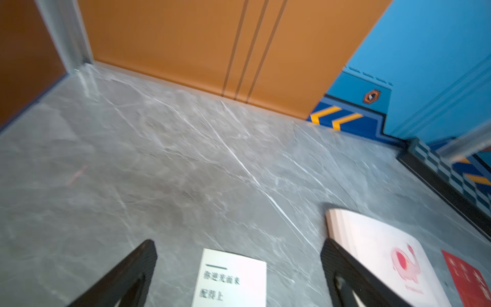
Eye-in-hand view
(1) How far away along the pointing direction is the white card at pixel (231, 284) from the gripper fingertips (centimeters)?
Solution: 6.2 cm
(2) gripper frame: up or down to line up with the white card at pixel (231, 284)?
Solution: down
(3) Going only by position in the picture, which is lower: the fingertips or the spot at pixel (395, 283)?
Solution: the spot at pixel (395, 283)
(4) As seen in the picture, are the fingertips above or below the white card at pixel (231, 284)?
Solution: above
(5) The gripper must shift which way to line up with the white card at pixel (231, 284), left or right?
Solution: left
